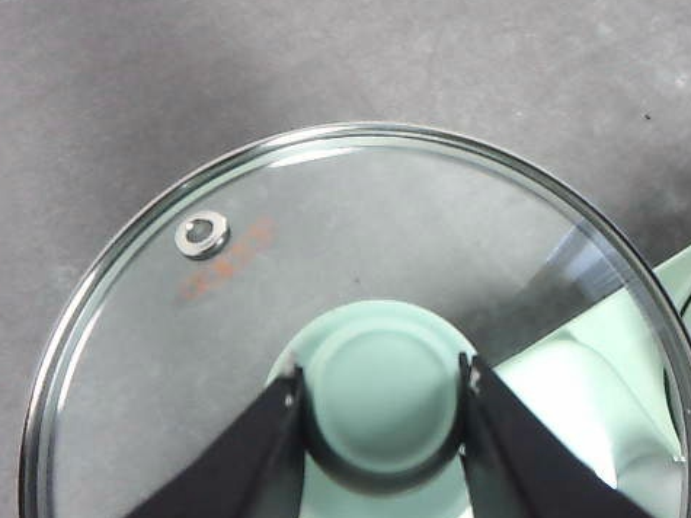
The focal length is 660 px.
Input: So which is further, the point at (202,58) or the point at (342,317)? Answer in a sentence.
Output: Of the point at (202,58) and the point at (342,317), the camera is farther from the point at (202,58).
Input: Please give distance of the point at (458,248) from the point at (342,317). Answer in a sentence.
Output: The point at (458,248) and the point at (342,317) sit about 28.5 centimetres from each other.
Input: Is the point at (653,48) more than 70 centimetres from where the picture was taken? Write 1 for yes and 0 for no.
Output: 0
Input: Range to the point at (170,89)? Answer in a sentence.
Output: From the lens, the point at (170,89) is about 42.5 centimetres away.
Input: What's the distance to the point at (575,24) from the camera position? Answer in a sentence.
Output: From where the picture was taken, the point at (575,24) is about 44.6 centimetres away.
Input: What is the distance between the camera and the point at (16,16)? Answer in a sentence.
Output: The distance from the camera to the point at (16,16) is 44.1 centimetres.
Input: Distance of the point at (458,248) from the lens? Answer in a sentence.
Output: The camera is separated from the point at (458,248) by 39.5 centimetres.
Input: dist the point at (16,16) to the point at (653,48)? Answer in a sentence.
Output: The estimated distance from the point at (653,48) to the point at (16,16) is 42.8 centimetres.
